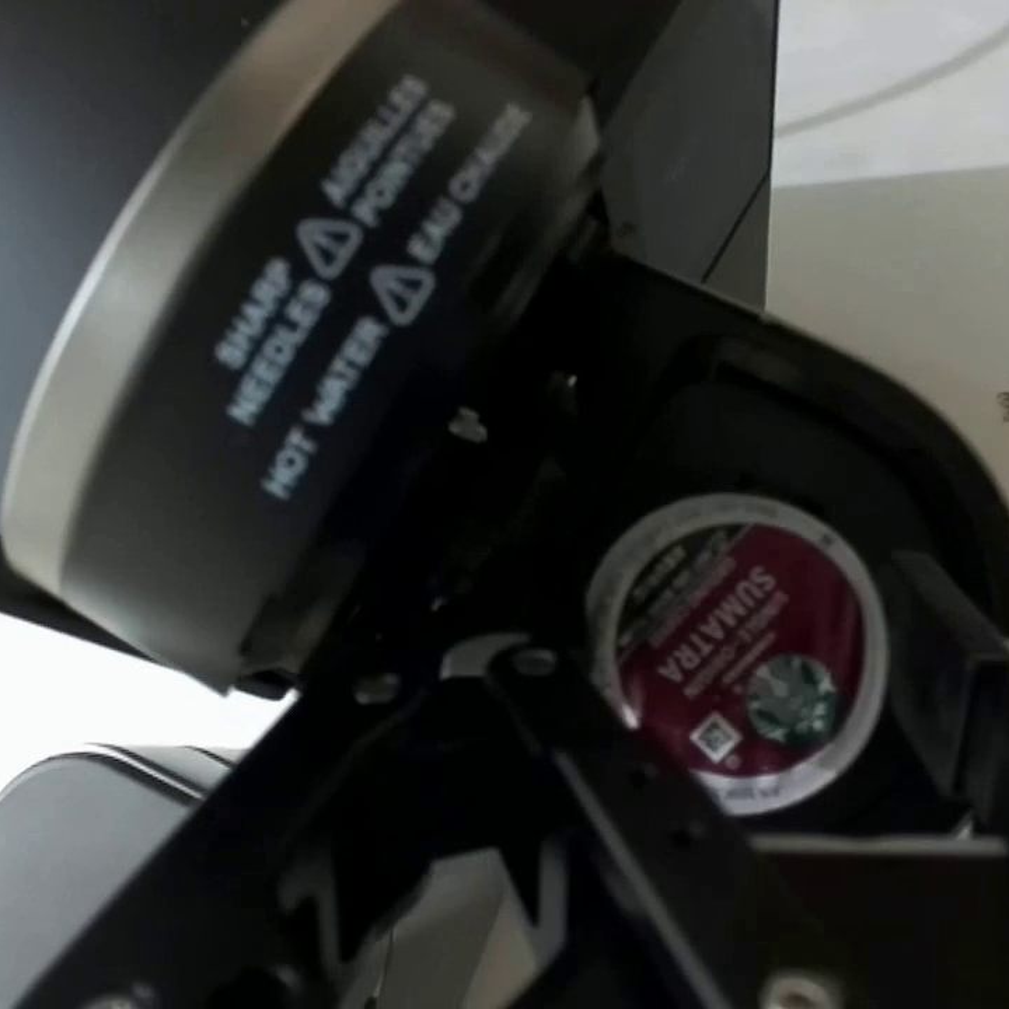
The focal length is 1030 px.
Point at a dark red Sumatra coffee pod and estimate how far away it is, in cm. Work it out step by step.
Location: (735, 600)
Edges: (624, 534), (866, 745)
Size in pixels = √((866 - 624)² + (745 - 534)²) = 321 px
True size ≈ 4.7 cm
Depth = focal length · true size / size in pixels = 1030 · 4.7 / 321 = 15.1 cm
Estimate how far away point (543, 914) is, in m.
0.108
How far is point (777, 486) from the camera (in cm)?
22.0
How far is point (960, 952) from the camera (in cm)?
8.4
